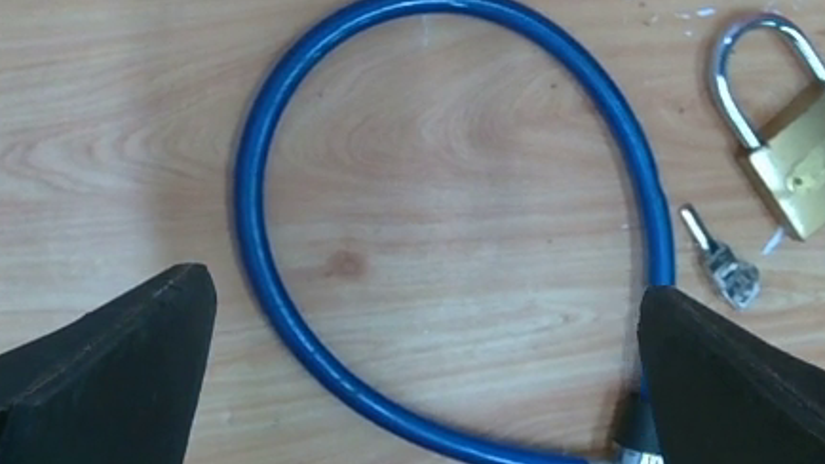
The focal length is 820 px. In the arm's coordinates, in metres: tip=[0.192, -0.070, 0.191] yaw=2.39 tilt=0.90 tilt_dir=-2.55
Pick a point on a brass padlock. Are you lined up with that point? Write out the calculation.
Brass padlock: at (824, 151)
Spot straight below the gripper: (302, 227)
Offset right in the image ≈ 0.235 m
Offset up in the image ≈ 0.035 m
Image right, in the arm's axes = (cos(yaw), sin(yaw)) = (cos(2.39), sin(2.39)) = (-0.731, 0.683)
Image up, in the arm's axes = (-sin(yaw), cos(yaw)) = (-0.683, -0.731)
Move = offset right · image right + offset up · image up = 0.235 · (-0.731, 0.683) + 0.035 · (-0.683, -0.731) = (-0.196, 0.135) m
Goal = tip + move = (0.192, -0.070) + (-0.196, 0.135) = (-0.004, 0.065) m
Distance to move = √((-0.196)² + 0.135²) = 0.238 m
Lined up (within 0.02 m)? 0.238 ≥ 0.02, so no
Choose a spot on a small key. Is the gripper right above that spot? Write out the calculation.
Small key: at (734, 274)
Spot straight below the gripper: (302, 227)
Offset right in the image ≈ 0.196 m
Offset up in the image ≈ -0.022 m
Image right, in the arm's axes = (cos(yaw), sin(yaw)) = (cos(2.39), sin(2.39)) = (-0.731, 0.683)
Image up, in the arm's axes = (-sin(yaw), cos(yaw)) = (-0.683, -0.731)
Move = offset right · image right + offset up · image up = 0.196 · (-0.731, 0.683) + (-0.022) · (-0.683, -0.731) = (-0.128, 0.150) m
Goal = tip + move = (0.192, -0.070) + (-0.128, 0.150) = (0.064, 0.080) m
Distance to move = √((-0.128)² + 0.150²) = 0.197 m
Lined up (within 0.02 m)? 0.197 ≥ 0.02, so no
